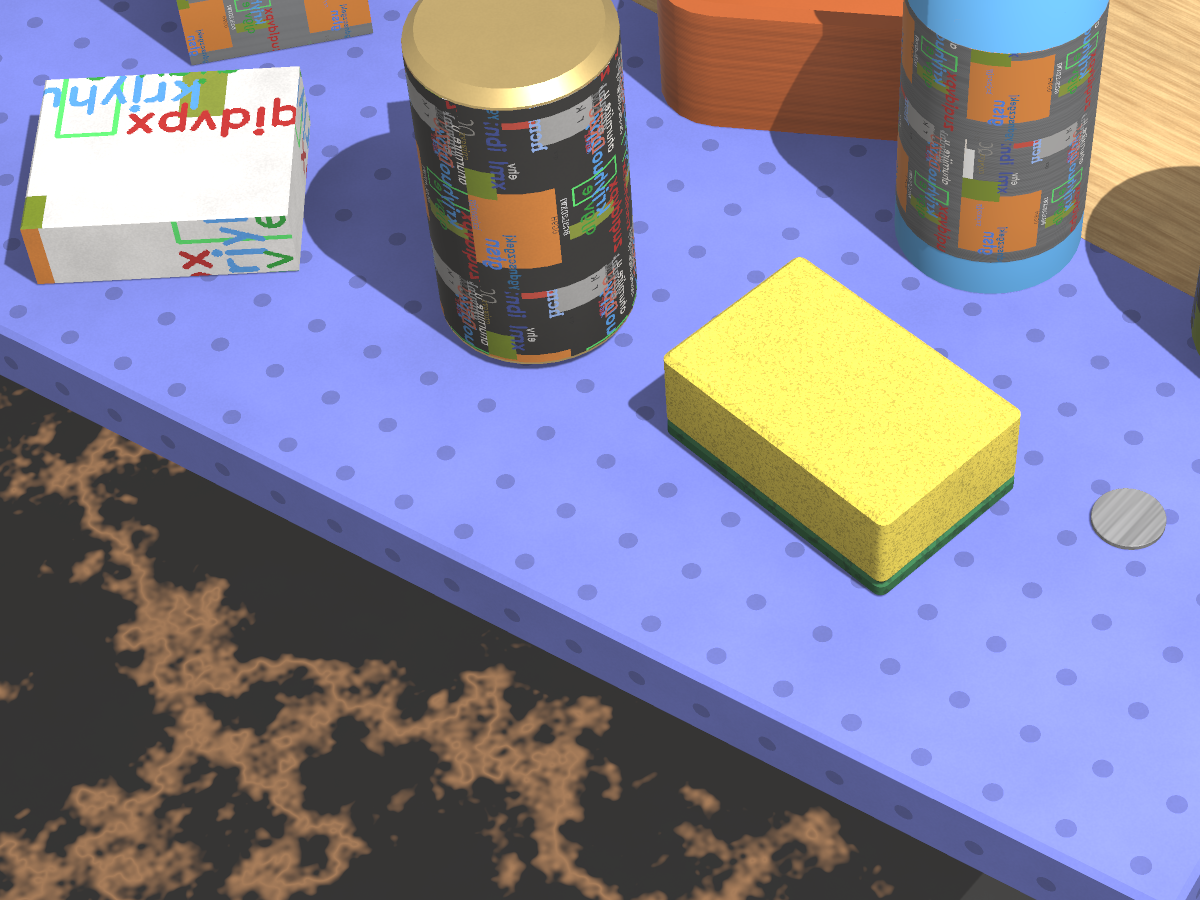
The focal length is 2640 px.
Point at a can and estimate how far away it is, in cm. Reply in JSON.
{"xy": [524, 171], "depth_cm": 79.5}
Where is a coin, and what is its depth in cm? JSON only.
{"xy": [1128, 518], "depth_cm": 81.2}
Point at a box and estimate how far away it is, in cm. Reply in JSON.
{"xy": [168, 176], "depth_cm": 89.4}
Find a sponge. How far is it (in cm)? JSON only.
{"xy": [841, 423], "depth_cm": 79.6}
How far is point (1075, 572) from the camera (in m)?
0.803
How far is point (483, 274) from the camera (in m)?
0.835
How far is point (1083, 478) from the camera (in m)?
0.825
